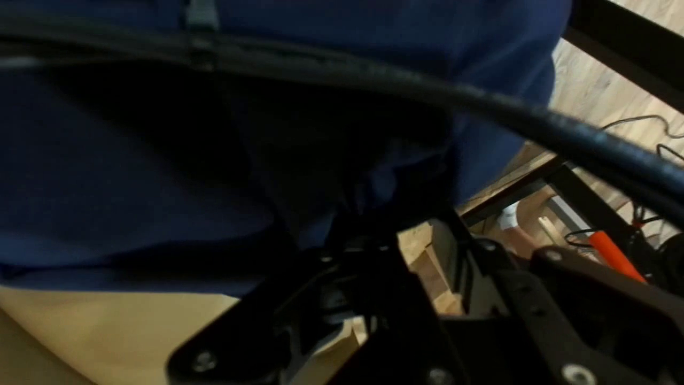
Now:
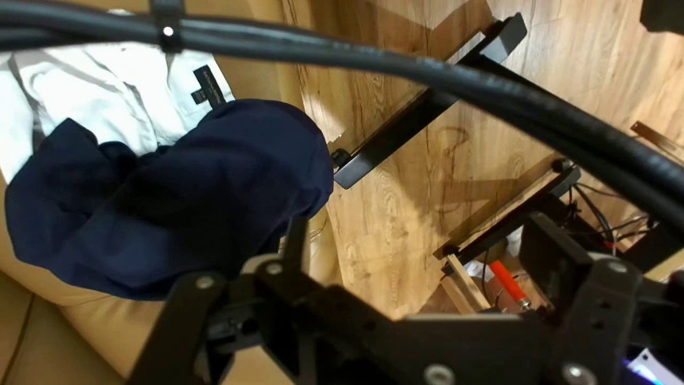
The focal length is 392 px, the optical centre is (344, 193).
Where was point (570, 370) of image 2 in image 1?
on the gripper
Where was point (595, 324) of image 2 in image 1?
on the gripper
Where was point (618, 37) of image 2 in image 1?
out of view
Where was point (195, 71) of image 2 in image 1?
out of view
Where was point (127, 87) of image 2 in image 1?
out of view
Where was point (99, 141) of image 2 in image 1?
out of view
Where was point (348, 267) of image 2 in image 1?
hidden
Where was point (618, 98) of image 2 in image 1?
hidden
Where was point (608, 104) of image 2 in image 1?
hidden
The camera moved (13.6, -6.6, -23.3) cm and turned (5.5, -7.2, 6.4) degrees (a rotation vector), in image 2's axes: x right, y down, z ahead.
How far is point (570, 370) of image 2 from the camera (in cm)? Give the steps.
In image 1: it moves with the camera, so can't triangulate
Depth by eye ≈ 7.0 cm
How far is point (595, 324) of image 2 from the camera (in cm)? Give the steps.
In image 1: it moves with the camera, so can't triangulate
Depth by eye ≈ 8.5 cm
